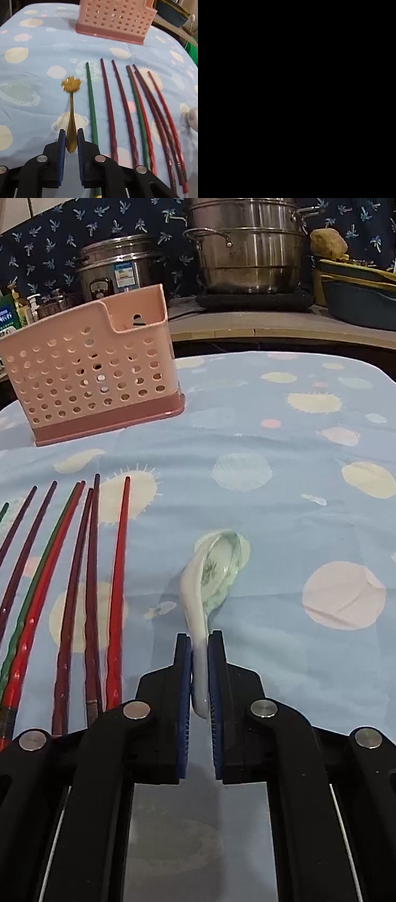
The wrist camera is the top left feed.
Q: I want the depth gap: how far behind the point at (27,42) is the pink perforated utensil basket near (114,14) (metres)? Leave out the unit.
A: 0.037
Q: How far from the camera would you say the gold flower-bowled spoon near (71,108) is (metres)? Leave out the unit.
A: 0.168
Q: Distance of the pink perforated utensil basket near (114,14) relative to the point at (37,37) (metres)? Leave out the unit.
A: 0.178
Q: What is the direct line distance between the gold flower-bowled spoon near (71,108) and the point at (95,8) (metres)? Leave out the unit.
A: 0.219
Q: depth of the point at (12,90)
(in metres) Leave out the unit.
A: 0.157
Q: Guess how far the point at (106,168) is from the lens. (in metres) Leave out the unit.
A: 0.071
